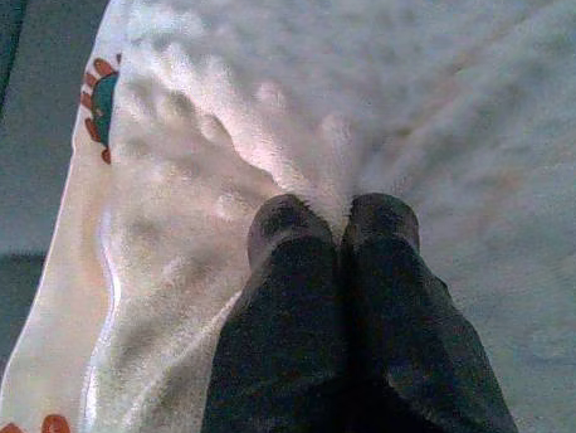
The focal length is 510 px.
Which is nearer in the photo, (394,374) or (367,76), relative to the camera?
(394,374)

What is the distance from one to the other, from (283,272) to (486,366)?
0.028m

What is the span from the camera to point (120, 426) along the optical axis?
8.1 cm

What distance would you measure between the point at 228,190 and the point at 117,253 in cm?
2.7

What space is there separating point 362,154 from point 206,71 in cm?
4.5

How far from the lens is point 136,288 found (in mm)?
101

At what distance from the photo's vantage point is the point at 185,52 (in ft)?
0.430

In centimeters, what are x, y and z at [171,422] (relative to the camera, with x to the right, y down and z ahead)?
(-1.8, 3.2, 8.0)

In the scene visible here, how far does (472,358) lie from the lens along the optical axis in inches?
2.41

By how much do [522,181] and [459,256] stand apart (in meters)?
0.025

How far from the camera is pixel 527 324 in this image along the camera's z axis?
92 millimetres

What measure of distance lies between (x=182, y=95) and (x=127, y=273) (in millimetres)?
47

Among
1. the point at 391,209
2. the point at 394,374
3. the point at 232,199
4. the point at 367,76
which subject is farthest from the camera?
the point at 367,76

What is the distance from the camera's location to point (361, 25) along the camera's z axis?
15.1 cm

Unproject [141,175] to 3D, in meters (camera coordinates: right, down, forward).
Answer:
(-0.034, -0.010, 0.118)

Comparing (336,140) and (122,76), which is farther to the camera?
(122,76)

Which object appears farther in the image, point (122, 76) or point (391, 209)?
point (122, 76)

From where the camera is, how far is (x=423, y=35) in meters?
0.155

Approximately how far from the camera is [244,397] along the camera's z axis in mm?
57

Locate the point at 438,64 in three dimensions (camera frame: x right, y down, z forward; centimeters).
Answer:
(4.3, -4.4, 14.3)

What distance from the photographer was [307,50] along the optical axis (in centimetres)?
13.5

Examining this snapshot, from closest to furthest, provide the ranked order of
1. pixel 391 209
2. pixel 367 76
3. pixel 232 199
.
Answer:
pixel 391 209, pixel 232 199, pixel 367 76

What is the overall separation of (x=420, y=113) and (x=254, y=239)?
0.062 meters
